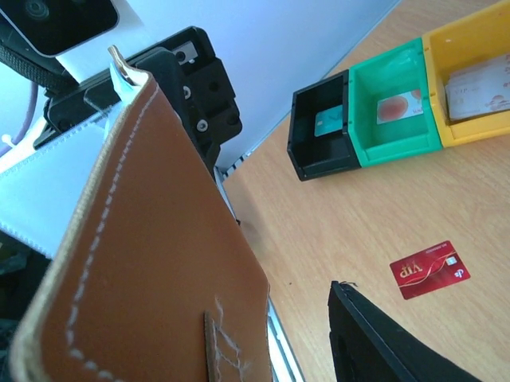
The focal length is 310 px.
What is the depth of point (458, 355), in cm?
35.9
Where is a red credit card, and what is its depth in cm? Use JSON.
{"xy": [434, 268], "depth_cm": 41.2}
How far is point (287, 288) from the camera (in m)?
0.550
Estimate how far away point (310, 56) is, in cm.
76.3
